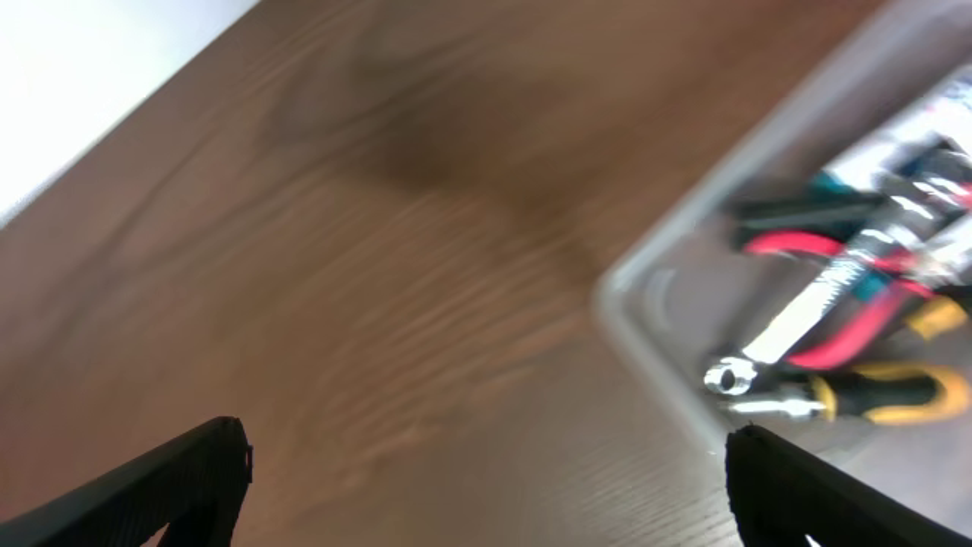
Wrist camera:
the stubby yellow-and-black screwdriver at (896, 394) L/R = right
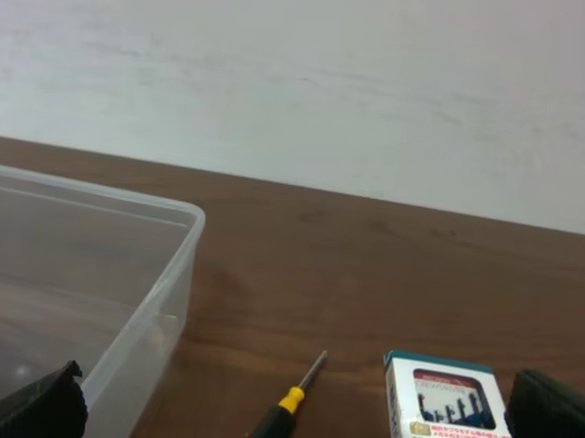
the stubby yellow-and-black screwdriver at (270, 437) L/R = left
